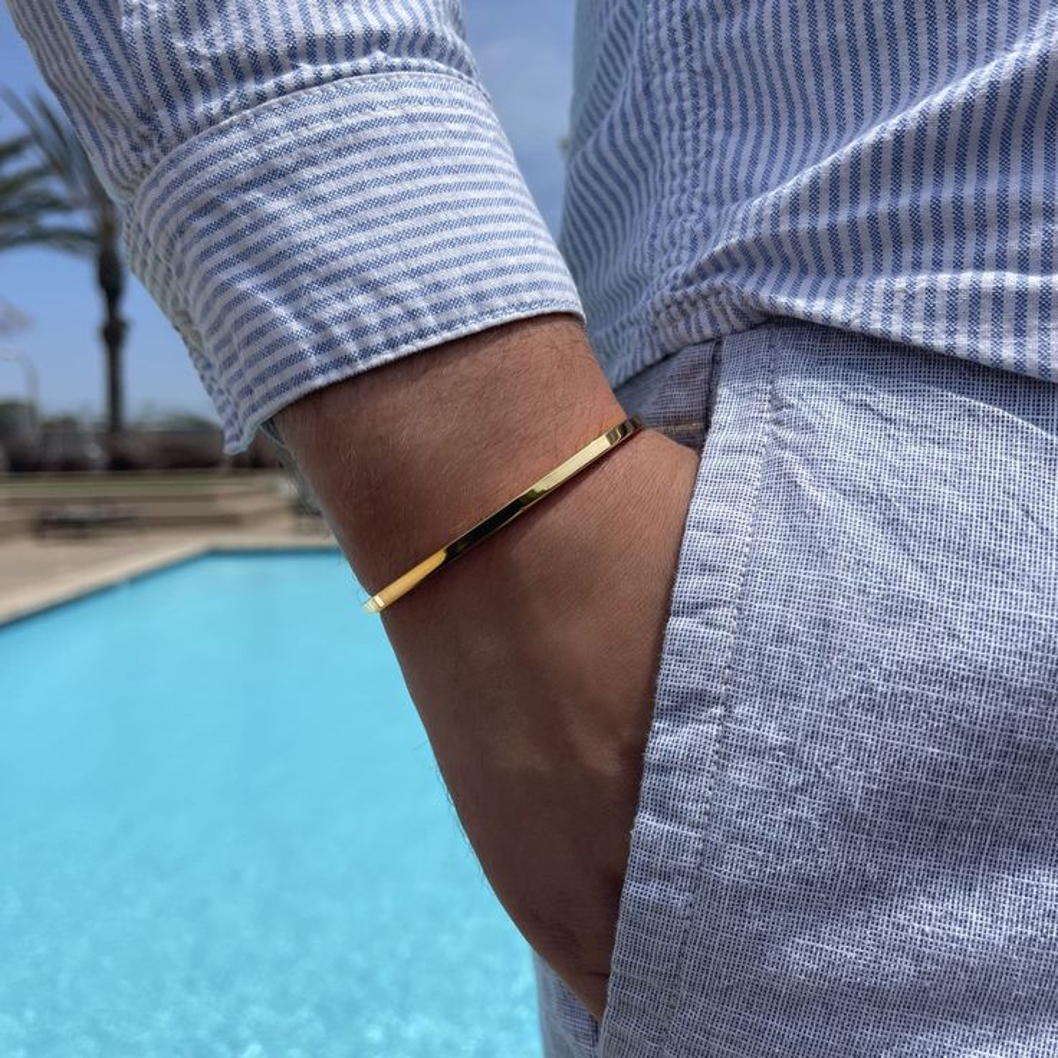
[INFO] the gold bracelet observed depth (mm): 322
[INFO] 3D distance between the gold bracelet at (x=503, y=513) and the shirt cuff at (x=338, y=237) (mm): 64
[INFO] range point (x=164, y=99) to point (x=342, y=421) (mm): 72
[INFO] the shirt cuff at (x=338, y=237) camera range (mm): 325
[INFO] depth of point (x=164, y=99) (mm): 320
[INFO] point (x=214, y=84) z distance from camera (mm): 320
[INFO] camera range to point (x=387, y=466) (mm): 324
